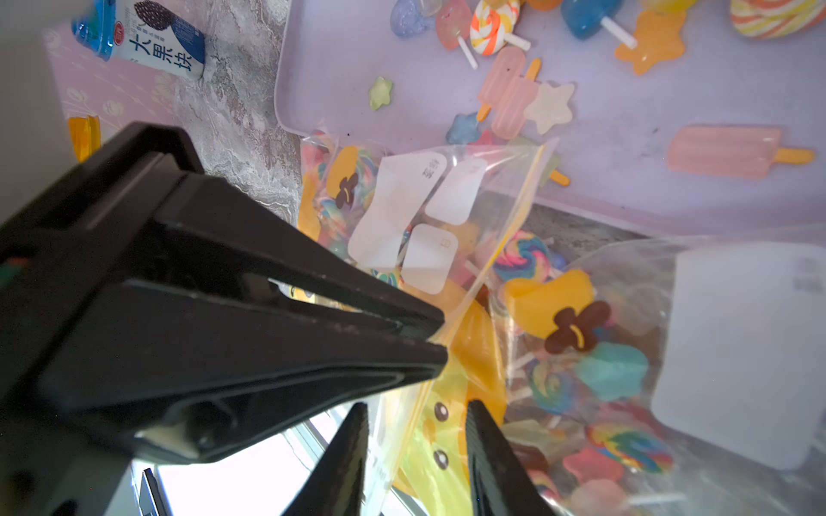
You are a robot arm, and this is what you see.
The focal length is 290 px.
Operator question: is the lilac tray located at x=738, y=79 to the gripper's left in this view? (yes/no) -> no
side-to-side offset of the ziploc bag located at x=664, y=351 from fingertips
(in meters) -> right 0.07 meters
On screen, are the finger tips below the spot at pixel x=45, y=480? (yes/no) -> no
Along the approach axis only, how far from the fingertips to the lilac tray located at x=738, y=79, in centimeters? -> 6 centimeters
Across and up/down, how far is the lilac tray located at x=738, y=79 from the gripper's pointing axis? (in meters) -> right 0.11 meters and up 0.09 meters
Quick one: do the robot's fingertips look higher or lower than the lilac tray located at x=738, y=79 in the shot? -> lower
